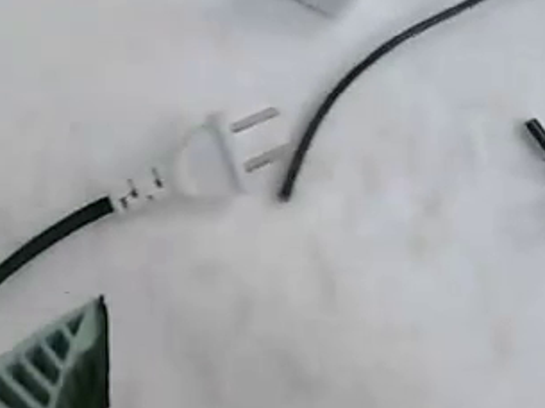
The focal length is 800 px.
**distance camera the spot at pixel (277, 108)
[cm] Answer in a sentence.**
The depth is 24.8 cm.

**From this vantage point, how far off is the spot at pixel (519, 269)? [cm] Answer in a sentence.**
It's roughly 24.4 cm from the lens.

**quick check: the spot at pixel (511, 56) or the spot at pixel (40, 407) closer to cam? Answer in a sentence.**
It's the spot at pixel (40, 407).

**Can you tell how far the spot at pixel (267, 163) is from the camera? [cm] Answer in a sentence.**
It's 24.0 cm away.

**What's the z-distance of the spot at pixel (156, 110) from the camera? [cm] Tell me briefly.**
About 23.8 cm from the camera.

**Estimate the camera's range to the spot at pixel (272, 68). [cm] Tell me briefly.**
Somewhere near 25.2 cm.

